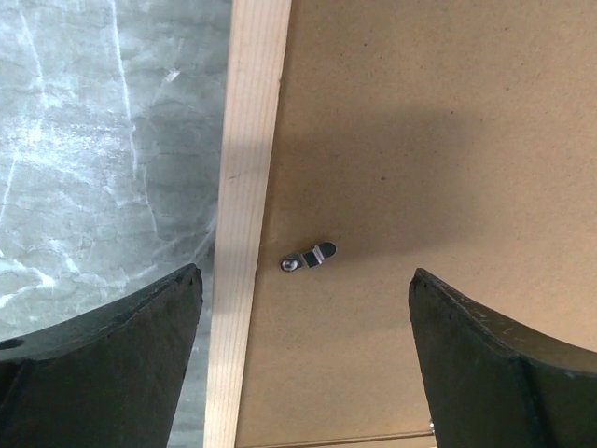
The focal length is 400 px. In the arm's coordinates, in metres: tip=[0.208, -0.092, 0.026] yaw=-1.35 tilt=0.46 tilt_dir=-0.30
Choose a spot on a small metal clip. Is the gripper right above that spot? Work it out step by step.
Small metal clip: at (324, 251)
Going straight down, the gripper lands at: (298, 254)
Gap right in the picture ≈ 0.010 m
Gap up in the picture ≈ 0.001 m
Picture right, in the arm's axes = (cos(yaw), sin(yaw)) = (cos(-1.35), sin(-1.35)) = (0.219, -0.976)
Picture up, in the arm's axes = (-sin(yaw), cos(yaw)) = (0.976, 0.219)
Move = gap right × picture right + gap up × picture up = 0.010 × (0.219, -0.976) + 0.001 × (0.976, 0.219) = (0.003, -0.010) m
Goal = tip + move = (0.208, -0.092) + (0.003, -0.010) = (0.211, -0.102) m
Distance to move = √(0.003² + (-0.010)²) = 0.010 m
Lined up (within 0.02 m)? 0.010 < 0.02, so yes
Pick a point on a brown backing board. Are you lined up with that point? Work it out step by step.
Brown backing board: at (496, 139)
Going straight down, the gripper lands at: (298, 254)
Gap right in the picture ≈ 0.077 m
Gap up in the picture ≈ 0.043 m
Picture right, in the arm's axes = (cos(yaw), sin(yaw)) = (cos(-1.35), sin(-1.35)) = (0.219, -0.976)
Picture up, in the arm's axes = (-sin(yaw), cos(yaw)) = (0.976, 0.219)
Move = gap right × picture right + gap up × picture up = 0.077 × (0.219, -0.976) + 0.043 × (0.976, 0.219) = (0.059, -0.066) m
Goal = tip + move = (0.208, -0.092) + (0.059, -0.066) = (0.267, -0.158) m
Distance to move = √(0.059² + (-0.066)²) = 0.089 m
Lined up (within 0.02 m)? 0.089 ≥ 0.02, so no
